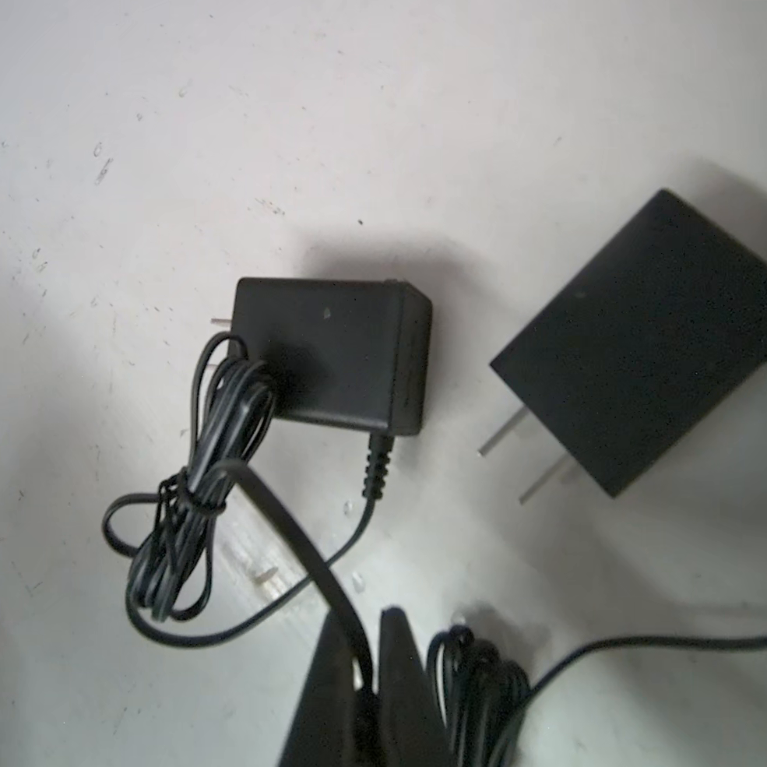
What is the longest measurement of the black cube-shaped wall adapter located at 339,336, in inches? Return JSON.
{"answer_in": 1.9}
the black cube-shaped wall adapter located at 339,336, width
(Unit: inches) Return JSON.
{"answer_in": 1.3}
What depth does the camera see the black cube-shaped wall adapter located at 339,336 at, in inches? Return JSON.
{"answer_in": 5.1}
